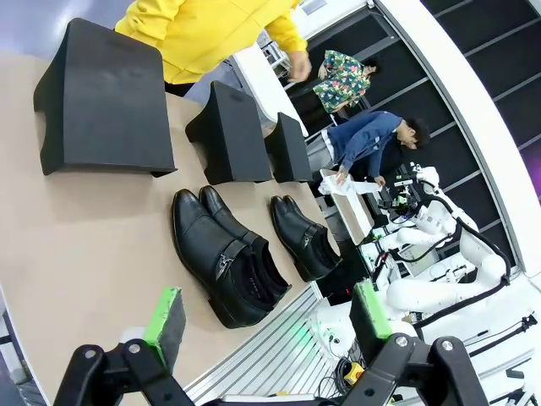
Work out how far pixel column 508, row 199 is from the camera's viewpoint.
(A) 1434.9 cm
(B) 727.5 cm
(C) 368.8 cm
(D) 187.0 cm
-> (C) 368.8 cm
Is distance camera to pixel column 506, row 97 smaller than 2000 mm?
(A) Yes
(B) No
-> (B) No
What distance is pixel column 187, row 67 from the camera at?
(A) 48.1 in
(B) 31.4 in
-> (B) 31.4 in
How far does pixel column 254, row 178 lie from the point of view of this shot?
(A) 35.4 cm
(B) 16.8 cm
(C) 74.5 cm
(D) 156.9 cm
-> (C) 74.5 cm
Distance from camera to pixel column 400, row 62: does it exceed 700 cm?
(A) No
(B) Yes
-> (A) No
